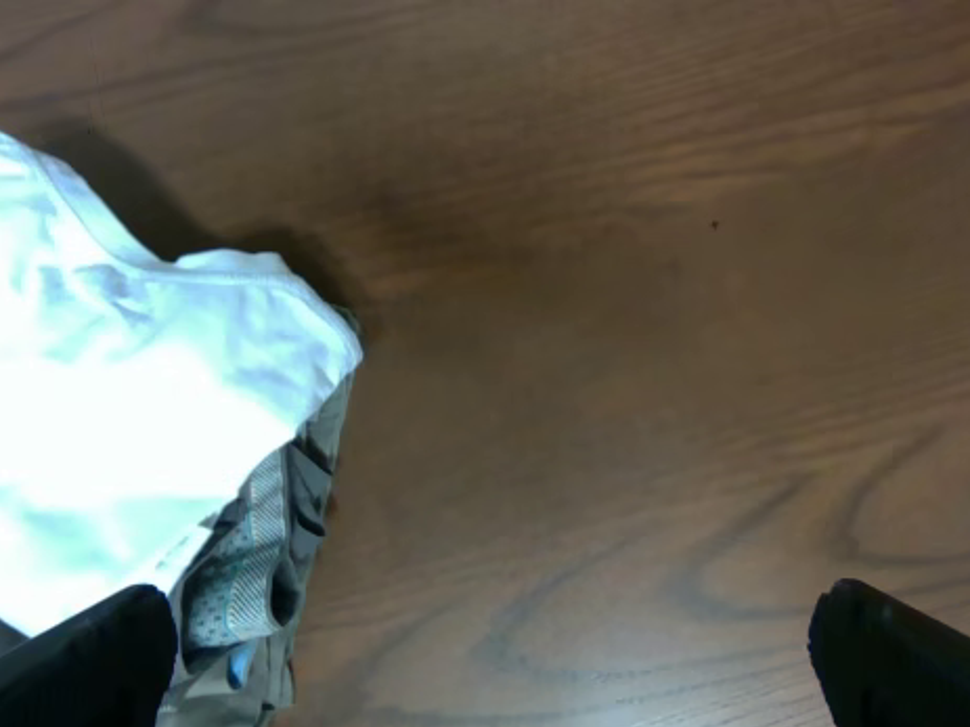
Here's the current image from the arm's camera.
Input: Distance of the white garment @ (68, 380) from the gripper fingertips? [metres] Roughly is fine. Answer in JSON.
Output: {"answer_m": 0.29}
